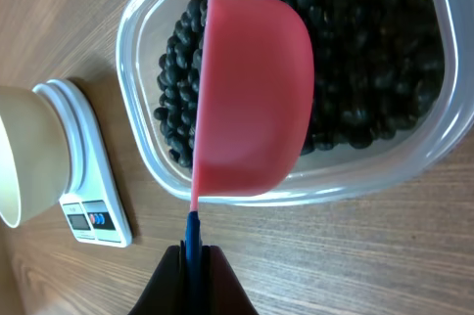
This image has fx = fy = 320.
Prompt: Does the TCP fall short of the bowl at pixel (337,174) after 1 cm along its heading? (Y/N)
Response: Y

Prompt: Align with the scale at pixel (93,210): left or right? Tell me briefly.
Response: Left!

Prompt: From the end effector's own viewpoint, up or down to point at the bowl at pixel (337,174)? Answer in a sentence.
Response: Head up to aim at the bowl at pixel (337,174).

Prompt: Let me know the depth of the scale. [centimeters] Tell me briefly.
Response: Estimated at 39.1 cm.

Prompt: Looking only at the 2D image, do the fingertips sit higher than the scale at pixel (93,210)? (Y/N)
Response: N.

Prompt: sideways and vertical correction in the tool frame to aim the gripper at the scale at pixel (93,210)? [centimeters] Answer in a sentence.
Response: To line the gripper up with the scale at pixel (93,210) in its own frame, it should move 12.7 cm to the left and 16.5 cm down.

